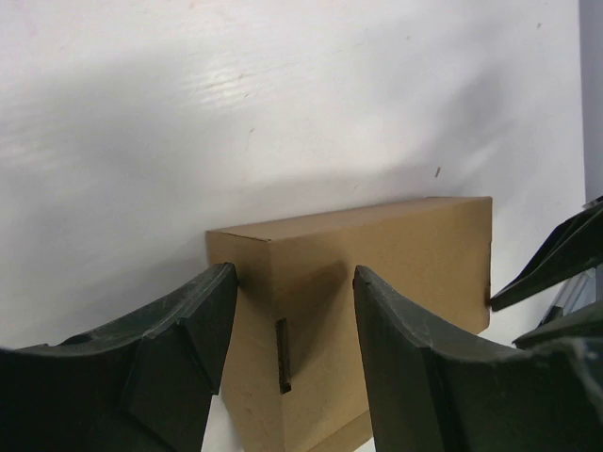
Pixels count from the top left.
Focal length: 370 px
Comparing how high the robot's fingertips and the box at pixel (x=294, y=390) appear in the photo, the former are higher.
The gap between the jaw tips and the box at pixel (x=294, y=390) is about 4.7 centimetres.
